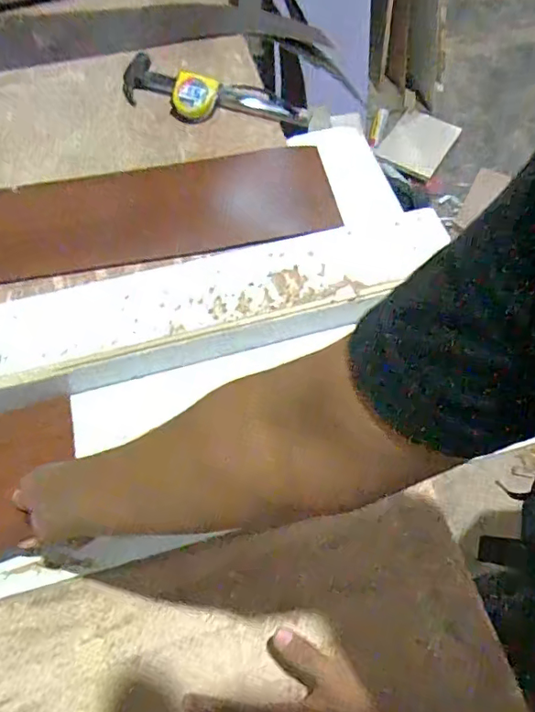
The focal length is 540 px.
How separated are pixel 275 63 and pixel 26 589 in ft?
3.725

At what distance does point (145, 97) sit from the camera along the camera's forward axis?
2.951 ft

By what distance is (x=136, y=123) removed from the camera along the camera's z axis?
874 millimetres

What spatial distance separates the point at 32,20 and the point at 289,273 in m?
0.848

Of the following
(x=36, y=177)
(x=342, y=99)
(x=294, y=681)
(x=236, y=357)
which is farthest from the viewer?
(x=342, y=99)

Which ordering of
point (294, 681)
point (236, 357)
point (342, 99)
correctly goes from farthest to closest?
point (342, 99) > point (236, 357) > point (294, 681)

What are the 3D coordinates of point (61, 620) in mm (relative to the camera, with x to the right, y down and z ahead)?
(-199, 256, 528)

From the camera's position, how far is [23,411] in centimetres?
62.3

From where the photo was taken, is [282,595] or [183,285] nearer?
[282,595]

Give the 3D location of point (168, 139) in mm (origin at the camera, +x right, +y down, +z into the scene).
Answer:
(-156, -340, 854)

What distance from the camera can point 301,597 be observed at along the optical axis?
0.533m

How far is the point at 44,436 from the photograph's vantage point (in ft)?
2.069

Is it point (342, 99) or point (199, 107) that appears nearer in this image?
point (199, 107)

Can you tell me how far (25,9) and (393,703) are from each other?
1.290 m

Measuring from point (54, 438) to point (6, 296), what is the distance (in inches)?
8.34

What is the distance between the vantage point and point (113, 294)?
69.2cm

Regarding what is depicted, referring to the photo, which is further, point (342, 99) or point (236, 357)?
point (342, 99)

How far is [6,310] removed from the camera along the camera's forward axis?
685mm

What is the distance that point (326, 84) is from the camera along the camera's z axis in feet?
3.969

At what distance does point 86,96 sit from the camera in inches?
34.68

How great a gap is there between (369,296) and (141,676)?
45.5 centimetres

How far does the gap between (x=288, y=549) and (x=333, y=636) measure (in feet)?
0.294

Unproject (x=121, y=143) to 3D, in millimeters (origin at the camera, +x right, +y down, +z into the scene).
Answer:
(-228, -332, 848)
